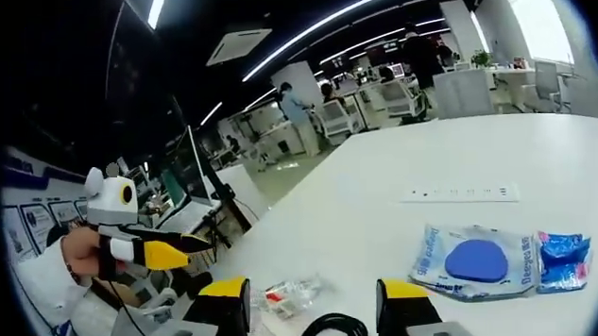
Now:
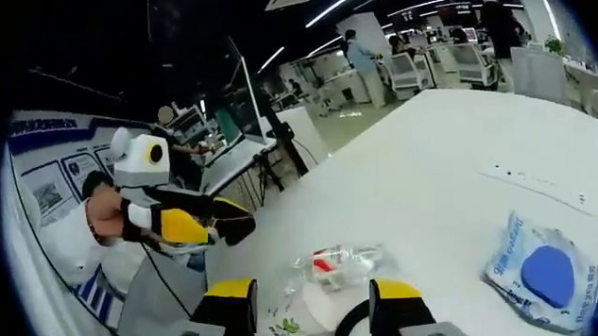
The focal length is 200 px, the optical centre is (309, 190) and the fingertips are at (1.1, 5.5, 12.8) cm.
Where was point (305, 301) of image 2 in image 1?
[266, 325]
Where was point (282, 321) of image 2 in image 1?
out of view
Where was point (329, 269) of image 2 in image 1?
[279, 299]
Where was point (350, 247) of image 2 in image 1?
[293, 280]
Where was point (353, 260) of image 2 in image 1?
[297, 290]
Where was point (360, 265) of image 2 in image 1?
[303, 292]
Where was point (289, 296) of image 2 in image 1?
[252, 324]
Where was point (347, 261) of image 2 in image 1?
[291, 291]
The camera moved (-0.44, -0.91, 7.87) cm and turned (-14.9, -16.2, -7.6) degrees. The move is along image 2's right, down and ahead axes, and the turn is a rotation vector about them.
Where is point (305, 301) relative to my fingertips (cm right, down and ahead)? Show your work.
Match in image 1: (266, 325)
Lens distortion: too large to triangulate
Estimated depth ≈ 19.6 cm
Right of the camera ≈ -0.4 cm
Down from the camera ≈ 12.2 cm
From the fingertips = (right, down, depth) - fingertips = (-0.4, 12.2, 19.6) - (1.1, 5.5, 12.8) = (-1.5, 6.7, 6.8) cm
Is that point where the fingertips would close? no
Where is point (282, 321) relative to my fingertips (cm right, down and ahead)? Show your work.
Match in image 1: out of view, so can't triangulate
Estimated depth ≈ 19.6 cm
Right of the camera ≈ -3.1 cm
Down from the camera ≈ 15.3 cm
From the fingertips = (right, down, depth) - fingertips = (-3.1, 15.3, 19.6) - (1.1, 5.5, 12.8) = (-4.2, 9.8, 6.8) cm
Is that point where the fingertips would close? no
